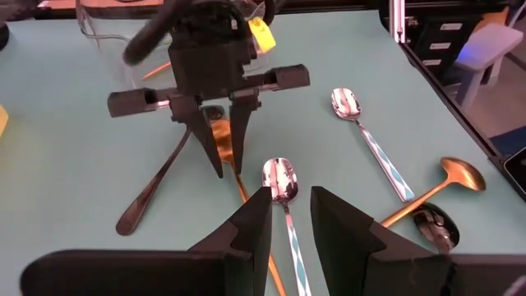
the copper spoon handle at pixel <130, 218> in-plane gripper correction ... 15 cm to the left, 10 cm down
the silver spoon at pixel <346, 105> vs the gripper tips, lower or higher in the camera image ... higher
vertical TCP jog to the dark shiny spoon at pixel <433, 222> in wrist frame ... 10 cm down
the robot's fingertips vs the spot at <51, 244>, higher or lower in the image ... higher
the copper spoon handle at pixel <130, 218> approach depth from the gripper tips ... 13 cm
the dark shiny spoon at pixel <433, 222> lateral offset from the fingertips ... 15 cm to the right
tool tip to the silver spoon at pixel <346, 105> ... 28 cm
